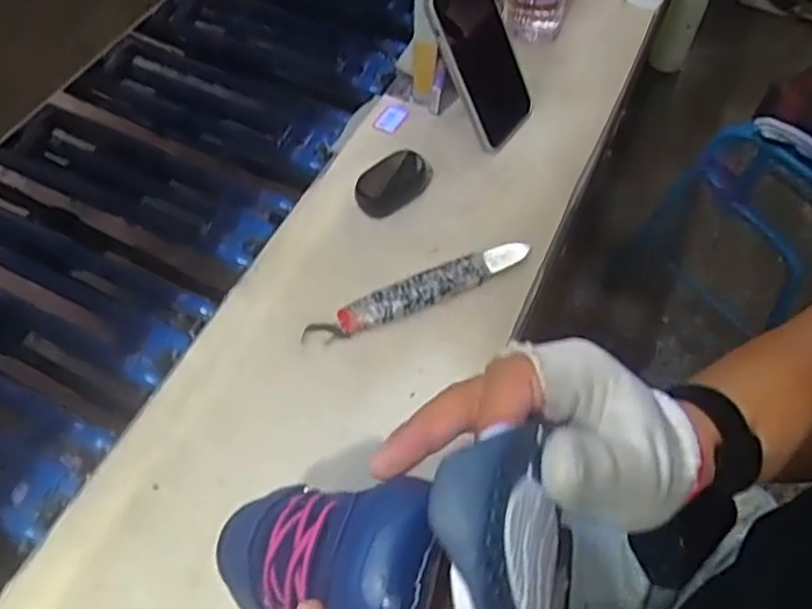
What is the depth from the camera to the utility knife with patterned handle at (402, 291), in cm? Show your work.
Opposite edges: (302, 339), (530, 246)
Actual span across the line of sight ≈ 20.0 cm
Span in the image = √((530 - 302)² + (339 - 246)²) = 246 px
Focal length ≈ 690 px
Distance = focal length · actual span / span in the image = 690 · 20.0 / 246 = 56.1 cm
